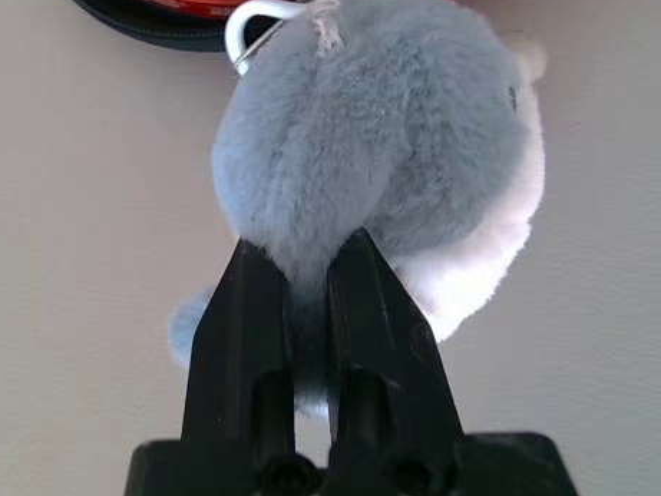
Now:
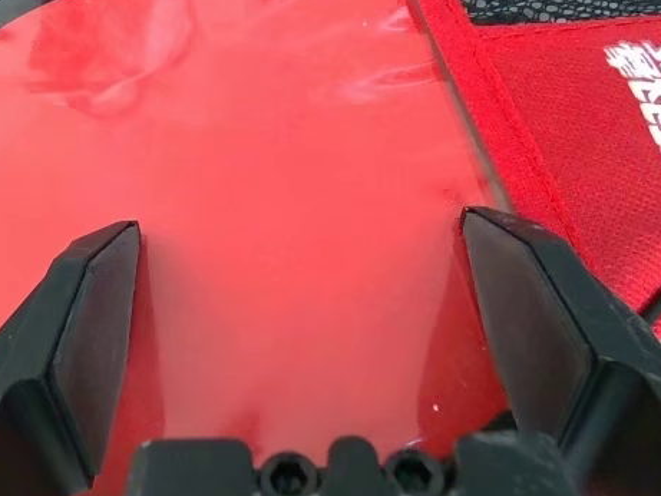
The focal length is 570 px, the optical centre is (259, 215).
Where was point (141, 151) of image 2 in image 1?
out of view
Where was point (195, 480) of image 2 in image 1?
on the gripper
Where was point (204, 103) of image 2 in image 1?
out of view
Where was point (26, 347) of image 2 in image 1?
on the gripper
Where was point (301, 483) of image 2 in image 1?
on the gripper
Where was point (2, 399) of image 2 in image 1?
on the gripper
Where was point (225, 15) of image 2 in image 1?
out of view
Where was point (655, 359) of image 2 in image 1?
on the gripper
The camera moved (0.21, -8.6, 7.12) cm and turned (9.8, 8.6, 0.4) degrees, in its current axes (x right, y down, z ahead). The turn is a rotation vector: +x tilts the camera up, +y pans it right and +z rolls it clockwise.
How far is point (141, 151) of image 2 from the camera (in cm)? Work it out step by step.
Same point in image 1: out of view, so can't triangulate
Estimated depth ≈ 14.2 cm
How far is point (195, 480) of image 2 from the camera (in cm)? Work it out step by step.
Same point in image 1: it moves with the camera, so can't triangulate
Estimated depth ≈ 6.0 cm
